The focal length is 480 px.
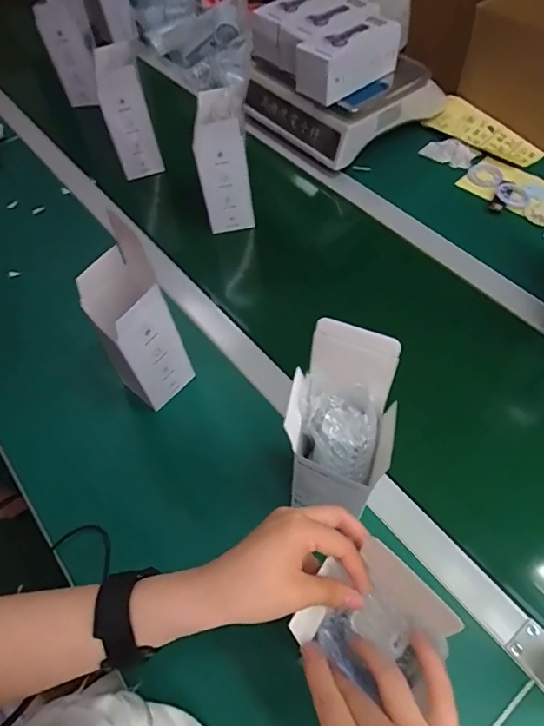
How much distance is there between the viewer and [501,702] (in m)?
0.442

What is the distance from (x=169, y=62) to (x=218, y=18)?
172mm

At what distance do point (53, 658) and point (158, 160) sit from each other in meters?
0.789

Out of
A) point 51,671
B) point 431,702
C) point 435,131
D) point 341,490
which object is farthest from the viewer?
point 435,131

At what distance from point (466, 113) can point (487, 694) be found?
95.0cm

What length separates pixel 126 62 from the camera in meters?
0.737

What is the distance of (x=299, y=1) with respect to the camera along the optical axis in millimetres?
825

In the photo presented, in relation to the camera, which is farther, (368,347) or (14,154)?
(14,154)

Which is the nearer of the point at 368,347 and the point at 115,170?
the point at 368,347

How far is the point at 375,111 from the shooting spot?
786 mm

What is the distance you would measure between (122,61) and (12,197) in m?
0.319

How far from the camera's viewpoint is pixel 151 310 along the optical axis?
49.8cm

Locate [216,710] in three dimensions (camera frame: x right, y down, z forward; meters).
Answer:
(-0.049, 0.310, 0.432)

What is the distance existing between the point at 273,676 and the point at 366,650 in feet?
0.623

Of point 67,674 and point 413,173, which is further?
point 413,173

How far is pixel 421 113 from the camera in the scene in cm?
89.2

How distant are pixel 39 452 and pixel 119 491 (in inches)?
6.61

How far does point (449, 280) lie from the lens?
0.724 m

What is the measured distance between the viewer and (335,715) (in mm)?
275

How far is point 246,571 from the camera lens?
0.309 m

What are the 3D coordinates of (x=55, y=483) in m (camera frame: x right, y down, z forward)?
(-0.417, 0.232, 0.932)

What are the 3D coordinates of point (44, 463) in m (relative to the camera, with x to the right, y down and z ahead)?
(-0.432, 0.191, 0.920)

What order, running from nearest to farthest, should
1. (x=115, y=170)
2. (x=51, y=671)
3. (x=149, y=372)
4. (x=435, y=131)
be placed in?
(x=51, y=671) < (x=149, y=372) < (x=435, y=131) < (x=115, y=170)
